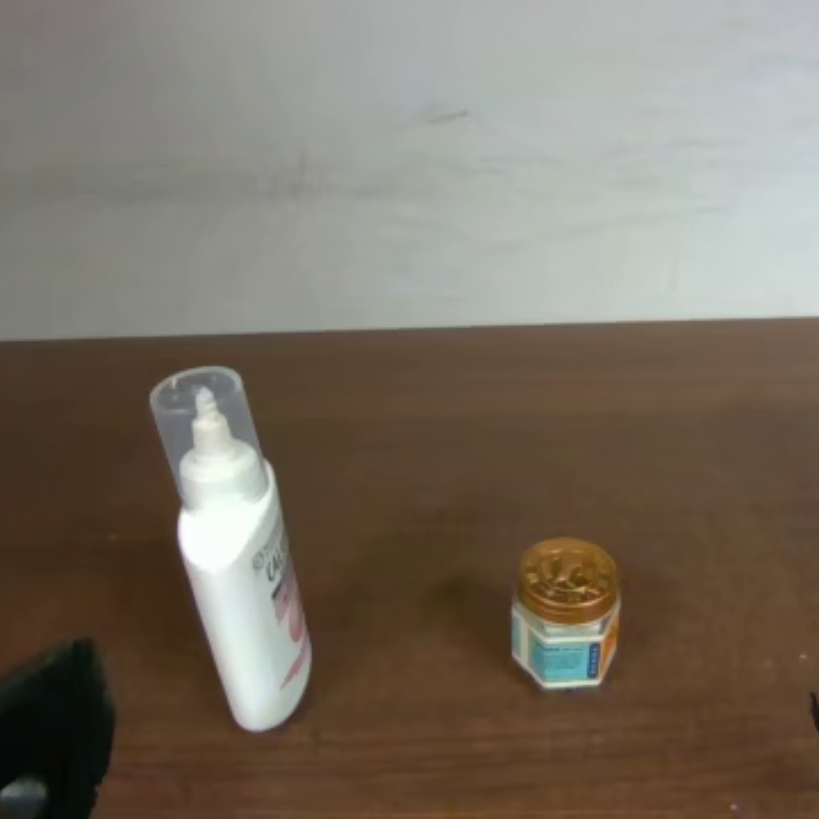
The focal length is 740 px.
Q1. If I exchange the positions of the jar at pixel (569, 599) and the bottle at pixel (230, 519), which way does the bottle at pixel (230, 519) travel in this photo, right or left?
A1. right

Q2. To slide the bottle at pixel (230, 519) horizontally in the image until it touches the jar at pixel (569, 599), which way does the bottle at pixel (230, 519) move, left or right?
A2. right

